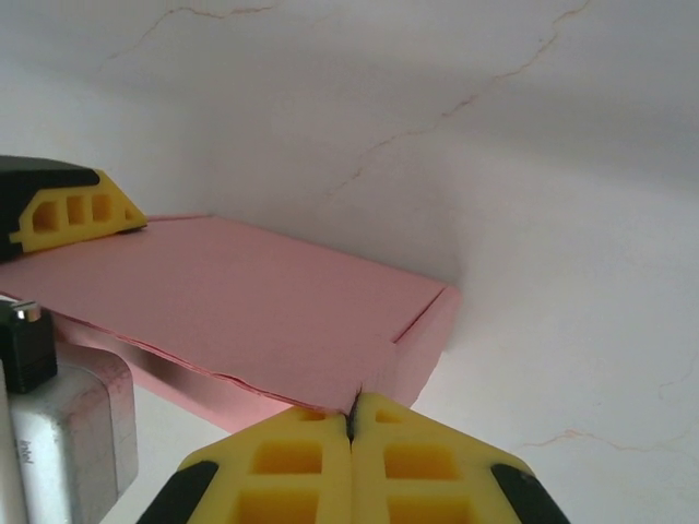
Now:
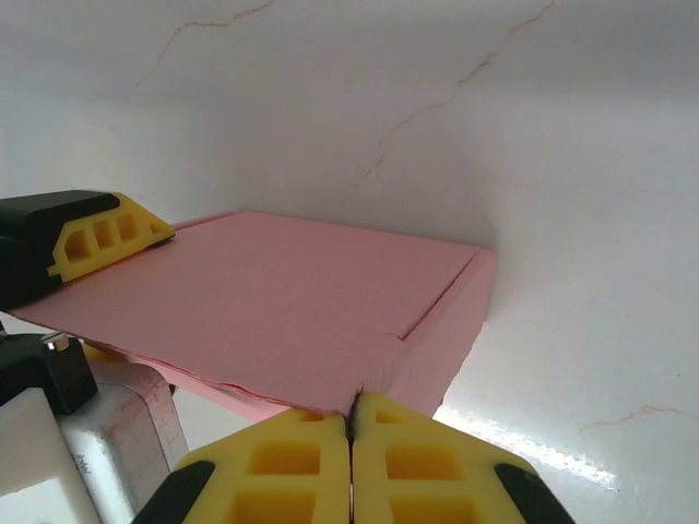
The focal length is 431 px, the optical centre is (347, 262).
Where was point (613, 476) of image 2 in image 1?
hidden
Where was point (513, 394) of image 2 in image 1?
[454, 412]
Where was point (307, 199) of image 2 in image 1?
[278, 200]
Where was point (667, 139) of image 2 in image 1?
[611, 195]
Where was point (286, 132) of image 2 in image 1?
[267, 132]
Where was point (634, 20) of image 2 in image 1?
[594, 91]
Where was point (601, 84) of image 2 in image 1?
[563, 139]
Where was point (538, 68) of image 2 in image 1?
[513, 115]
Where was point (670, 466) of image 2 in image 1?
[582, 486]
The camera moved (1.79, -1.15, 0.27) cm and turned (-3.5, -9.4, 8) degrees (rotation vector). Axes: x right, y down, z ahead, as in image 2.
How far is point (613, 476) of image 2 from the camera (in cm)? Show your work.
In image 1: hidden, so can't triangulate
Depth ≈ 19.1 cm
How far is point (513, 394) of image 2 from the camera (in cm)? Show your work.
In image 1: (454, 412)
Lens distortion: small
Corrected for the turn = (454, 412) rotated by (3.5, 9.4, -8) degrees = (549, 369)
Disparity in x = 549 - 513 = 36 px
Pixels from centre = 549 - 347 = 202 px
Depth = (focal length × move right - pixels from centre × move ahead) / disparity = (431 × 1.79 - 202 × 0.27) / 36 = (771.49 - 54.54) / 36 = 716.95 / 36 = 19.9 cm
